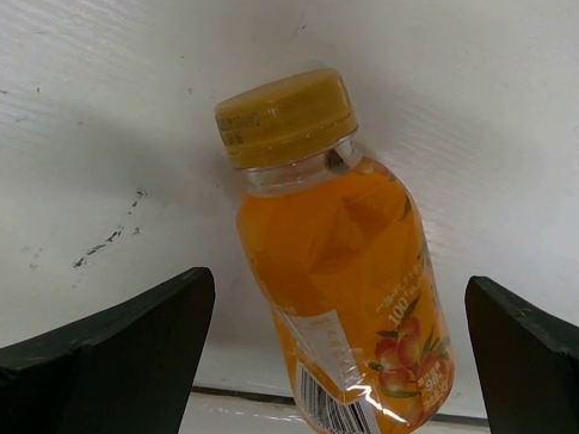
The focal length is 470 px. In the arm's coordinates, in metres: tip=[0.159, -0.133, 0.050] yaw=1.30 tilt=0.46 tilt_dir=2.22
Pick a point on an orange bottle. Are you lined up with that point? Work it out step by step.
Orange bottle: pixel (332, 285)
Going straight down, the gripper lands at: (336, 282)
Error right in the picture ≈ -0.004 m
Error up in the picture ≈ 0.009 m
Picture right, in the arm's axes = (cos(yaw), sin(yaw)) = (cos(1.30), sin(1.30)) = (0.267, 0.964)
Picture up, in the arm's axes = (-sin(yaw), cos(yaw)) = (-0.964, 0.267)
Move = error right × picture right + error up × picture up = -0.004 × (0.267, 0.964) + 0.009 × (-0.964, 0.267) = (-0.010, -0.001) m
Target = tip + move = (0.159, -0.133) + (-0.010, -0.001) = (0.149, -0.134) m
Distance to move = √((-0.010)² + (-0.001)²) = 0.010 m
Lined up (within 0.02 m)? 0.010 < 0.02, so yes
